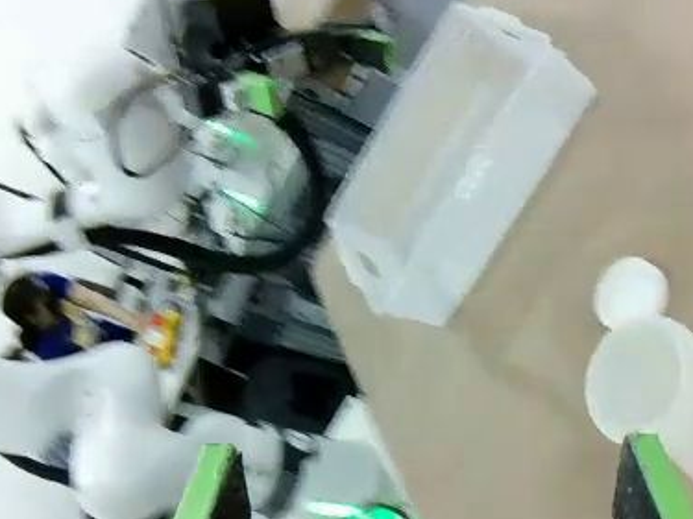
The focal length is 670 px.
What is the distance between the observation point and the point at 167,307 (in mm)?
2214

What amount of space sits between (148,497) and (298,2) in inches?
55.04

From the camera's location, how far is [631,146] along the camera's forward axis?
0.484 m

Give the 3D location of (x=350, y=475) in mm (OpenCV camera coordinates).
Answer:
(2, 282, 841)

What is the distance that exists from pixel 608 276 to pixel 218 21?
1.116ft

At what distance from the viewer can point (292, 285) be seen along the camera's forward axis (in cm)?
218.5

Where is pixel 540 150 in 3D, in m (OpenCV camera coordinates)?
(0.166, -0.095, 0.555)

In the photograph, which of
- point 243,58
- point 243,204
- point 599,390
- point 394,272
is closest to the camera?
point 599,390

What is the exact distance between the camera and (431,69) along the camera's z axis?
695 millimetres

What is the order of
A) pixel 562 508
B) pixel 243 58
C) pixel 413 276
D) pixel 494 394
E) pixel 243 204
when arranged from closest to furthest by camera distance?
pixel 562 508
pixel 243 58
pixel 494 394
pixel 413 276
pixel 243 204

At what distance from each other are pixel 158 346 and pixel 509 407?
1601mm

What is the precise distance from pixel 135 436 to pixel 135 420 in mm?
22

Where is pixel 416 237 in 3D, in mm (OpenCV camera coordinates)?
(76, -24, 727)

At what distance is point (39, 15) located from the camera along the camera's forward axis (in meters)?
3.562

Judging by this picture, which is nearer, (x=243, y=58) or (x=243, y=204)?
(x=243, y=58)

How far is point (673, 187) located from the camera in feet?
1.423

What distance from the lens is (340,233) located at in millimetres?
721

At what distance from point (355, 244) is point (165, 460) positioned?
0.331m

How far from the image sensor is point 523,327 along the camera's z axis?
52.7 centimetres

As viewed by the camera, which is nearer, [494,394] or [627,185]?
[627,185]

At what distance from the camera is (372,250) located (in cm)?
71.5

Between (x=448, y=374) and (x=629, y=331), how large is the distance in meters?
0.379

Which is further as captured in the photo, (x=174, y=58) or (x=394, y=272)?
(x=394, y=272)
